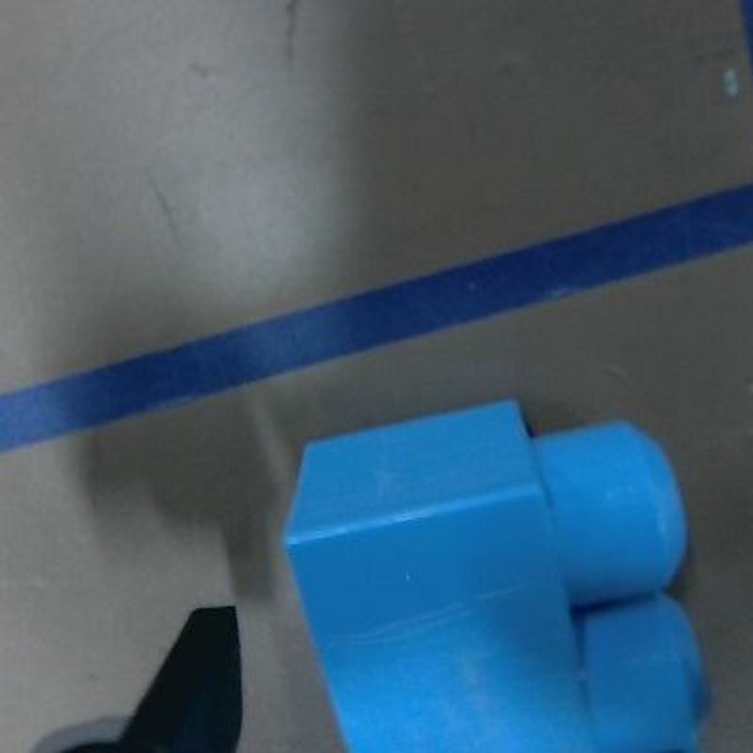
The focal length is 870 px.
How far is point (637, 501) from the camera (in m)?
0.125
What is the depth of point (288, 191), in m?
0.137
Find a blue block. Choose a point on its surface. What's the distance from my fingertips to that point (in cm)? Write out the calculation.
Where the fingertips would meet: at (509, 616), depth: about 16.0 cm
Blue block: at (456, 541), depth: about 11.8 cm
Forward = object depth - fingertip depth = 11.8 - 16.0 = -4.2 cm
Right of the fingertips: about -1.0 cm
Down from the fingertips: about -2.6 cm
Straight-line distance = sqrt(forward^2 + right^2 + down^2) = sqrt((-4.2)^2 + (-1.0)^2 + (-2.6)^2) = 5.0 cm
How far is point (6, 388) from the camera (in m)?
0.145
